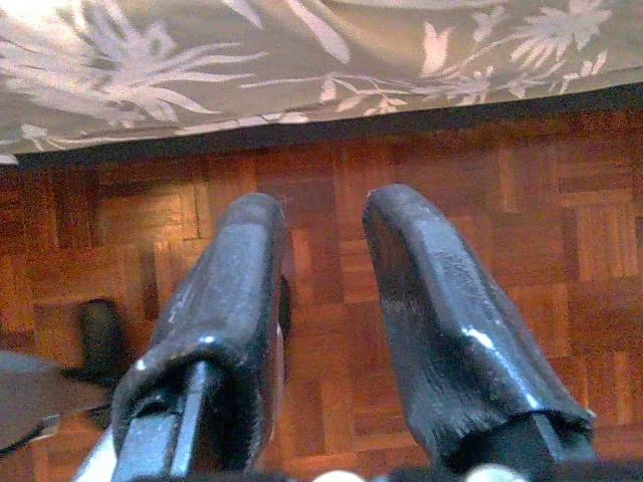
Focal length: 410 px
**I'd like the distance from the camera to the reddish-brown parquet floor located at 603,251.
(A) 40.0 cm
(B) 22.3 cm
(C) 71.7 cm
(D) 128.4 cm**
C

**Of the bed sheet located at 301,59 and the spot at pixel 369,378, which sits deeper in the scene?
(A) the bed sheet located at 301,59
(B) the spot at pixel 369,378**
B

**Looking at this photo, what's the depth of the spot at pixel 17,52?
(A) 14.3 cm
(B) 6.7 cm
(C) 30.5 cm**
C

